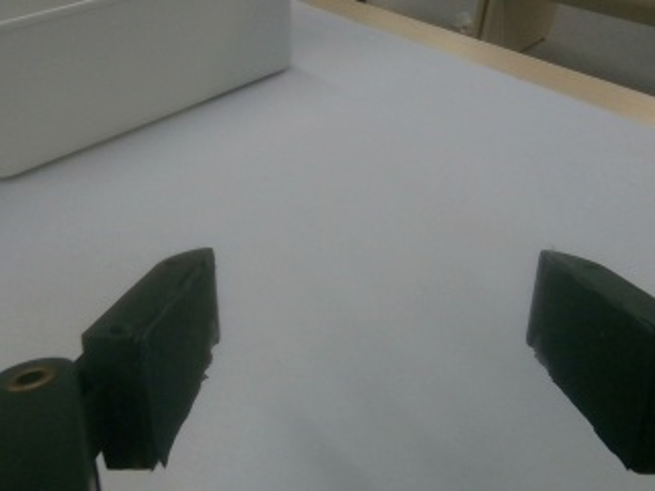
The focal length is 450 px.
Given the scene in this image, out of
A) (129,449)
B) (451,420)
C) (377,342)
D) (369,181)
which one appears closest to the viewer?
(129,449)

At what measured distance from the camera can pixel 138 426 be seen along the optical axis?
6.7 centimetres

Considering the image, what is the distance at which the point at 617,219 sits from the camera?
265 mm

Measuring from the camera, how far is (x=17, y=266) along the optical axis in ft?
0.83

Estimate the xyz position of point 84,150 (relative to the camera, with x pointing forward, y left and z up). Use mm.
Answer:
(330, 179, 71)

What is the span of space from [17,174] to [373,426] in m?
0.29

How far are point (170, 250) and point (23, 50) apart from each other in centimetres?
15.1

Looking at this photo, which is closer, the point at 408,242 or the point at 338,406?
the point at 338,406

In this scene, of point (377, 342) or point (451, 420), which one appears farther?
point (377, 342)

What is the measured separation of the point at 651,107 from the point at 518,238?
251 mm

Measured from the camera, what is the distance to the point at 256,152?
32.2 cm

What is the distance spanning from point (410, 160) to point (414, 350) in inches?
5.93

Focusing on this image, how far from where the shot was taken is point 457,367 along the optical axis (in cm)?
20.2

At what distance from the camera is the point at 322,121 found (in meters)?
0.35

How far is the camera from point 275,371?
204 mm

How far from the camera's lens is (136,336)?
0.06 m

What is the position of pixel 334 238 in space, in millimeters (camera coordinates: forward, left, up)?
(261, -4, 4)

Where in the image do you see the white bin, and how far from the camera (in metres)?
[105,70], 0.303 metres
